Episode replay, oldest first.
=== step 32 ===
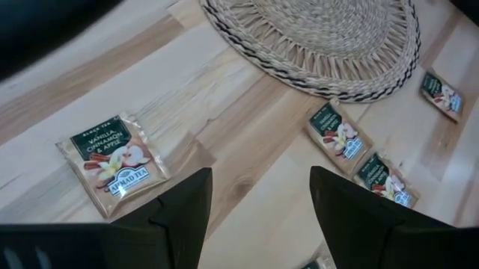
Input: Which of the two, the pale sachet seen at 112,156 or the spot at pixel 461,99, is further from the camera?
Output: It would be the spot at pixel 461,99.
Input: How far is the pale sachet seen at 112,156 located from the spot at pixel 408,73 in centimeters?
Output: Roughly 40.5 cm in a straight line.
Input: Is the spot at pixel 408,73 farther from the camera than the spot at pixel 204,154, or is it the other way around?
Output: The spot at pixel 408,73 is the more distant one.
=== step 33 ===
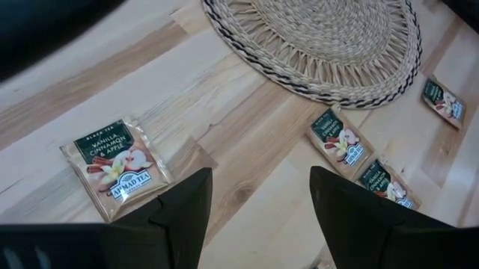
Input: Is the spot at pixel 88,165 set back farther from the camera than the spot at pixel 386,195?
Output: no
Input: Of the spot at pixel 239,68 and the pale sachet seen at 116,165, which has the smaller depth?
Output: The pale sachet seen at 116,165 is nearer.
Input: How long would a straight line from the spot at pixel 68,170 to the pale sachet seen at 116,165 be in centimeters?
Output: 3.8 cm
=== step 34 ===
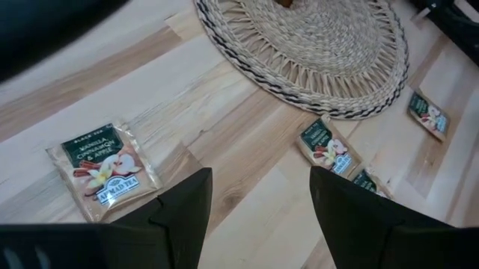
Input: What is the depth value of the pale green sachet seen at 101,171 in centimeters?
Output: I'd say 20.7 cm.
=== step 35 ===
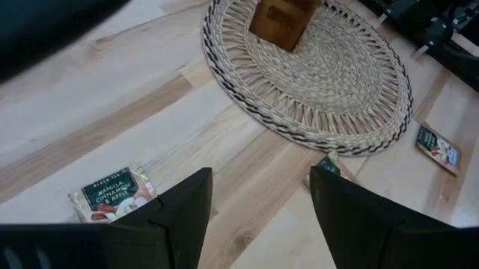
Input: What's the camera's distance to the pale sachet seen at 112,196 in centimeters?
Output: Looks like 22.4 cm.
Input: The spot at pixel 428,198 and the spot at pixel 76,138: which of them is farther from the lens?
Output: The spot at pixel 428,198 sits farther back.
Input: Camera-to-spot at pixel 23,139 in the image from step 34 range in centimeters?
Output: About 20.1 cm.
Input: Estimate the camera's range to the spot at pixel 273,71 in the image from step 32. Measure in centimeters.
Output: The depth is 29.0 cm.
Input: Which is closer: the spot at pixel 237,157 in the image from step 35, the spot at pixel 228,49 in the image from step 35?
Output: Pretty sure it's the spot at pixel 237,157 in the image from step 35.
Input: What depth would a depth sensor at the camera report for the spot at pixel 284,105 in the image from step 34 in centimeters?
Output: 29.9 cm from the camera.
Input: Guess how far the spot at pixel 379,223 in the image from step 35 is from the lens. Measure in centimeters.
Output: It's roughly 6.1 cm from the lens.
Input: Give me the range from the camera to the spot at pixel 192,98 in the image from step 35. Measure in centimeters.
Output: Close to 30.2 cm.
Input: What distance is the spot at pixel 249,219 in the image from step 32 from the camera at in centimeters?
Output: I'd estimate 22.9 cm.
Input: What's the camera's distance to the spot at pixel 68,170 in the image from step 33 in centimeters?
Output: 20.3 cm.
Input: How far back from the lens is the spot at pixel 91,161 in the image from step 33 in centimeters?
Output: Approximately 20.7 cm.
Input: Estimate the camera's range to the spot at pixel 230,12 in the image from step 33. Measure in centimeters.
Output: The depth is 30.5 cm.
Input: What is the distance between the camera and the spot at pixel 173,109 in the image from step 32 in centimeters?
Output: Roughly 24.5 cm from the viewpoint.
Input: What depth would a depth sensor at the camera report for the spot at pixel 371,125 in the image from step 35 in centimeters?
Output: Somewhere near 35.8 cm.
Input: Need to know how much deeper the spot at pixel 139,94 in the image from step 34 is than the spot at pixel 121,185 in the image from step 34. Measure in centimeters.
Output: 3.8 cm farther.
